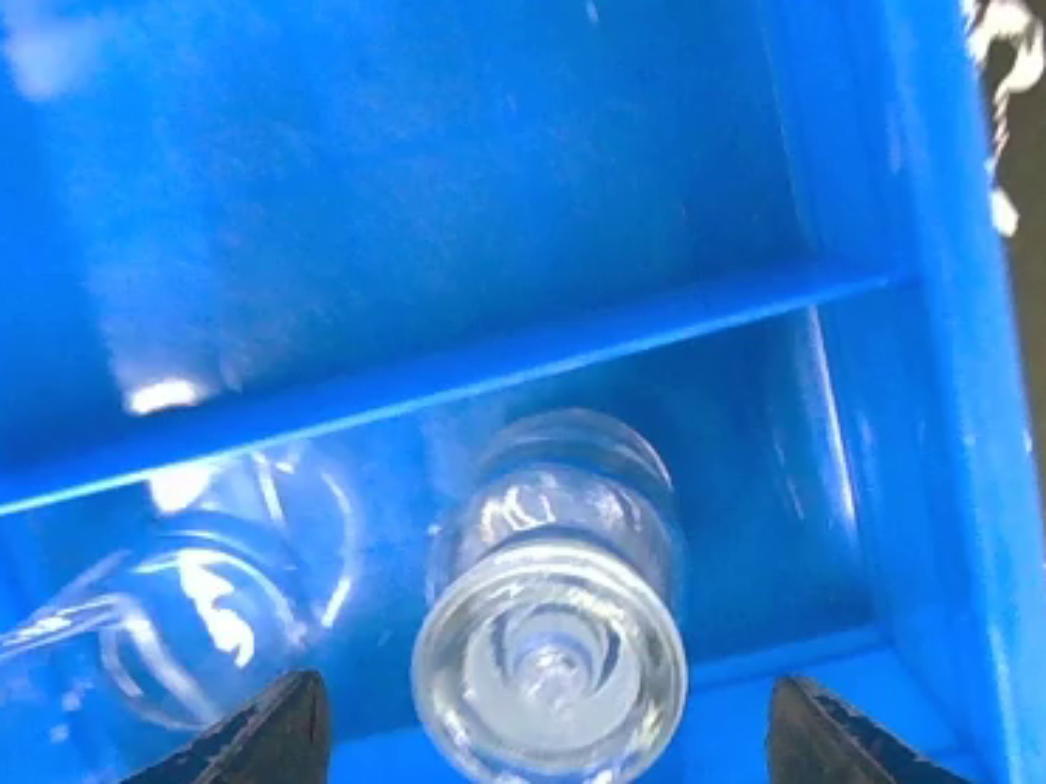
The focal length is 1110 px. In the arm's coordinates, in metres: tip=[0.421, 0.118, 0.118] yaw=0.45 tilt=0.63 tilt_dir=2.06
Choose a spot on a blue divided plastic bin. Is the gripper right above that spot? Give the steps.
Blue divided plastic bin: at (373, 159)
Where the gripper would land: (547, 673)
Gap right in the picture ≈ -0.037 m
Gap up in the picture ≈ 0.079 m
Picture right, in the arm's axes = (cos(yaw), sin(yaw)) = (cos(0.45), sin(0.45)) = (0.900, 0.435)
Picture up, in the arm's axes = (-sin(yaw), cos(yaw)) = (-0.435, 0.900)
Move = gap right * picture right + gap up * picture up = -0.037 * (0.900, 0.435) + 0.079 * (-0.435, 0.900) = (-0.068, 0.055) m
Target = tip + move = (0.421, 0.118) + (-0.068, 0.055) = (0.353, 0.173) m
Distance to move = sqrt((-0.068)^2 + 0.055^2) = 0.087 m
Lined up (within 0.02 m)? 0.087 >= 0.02, so no
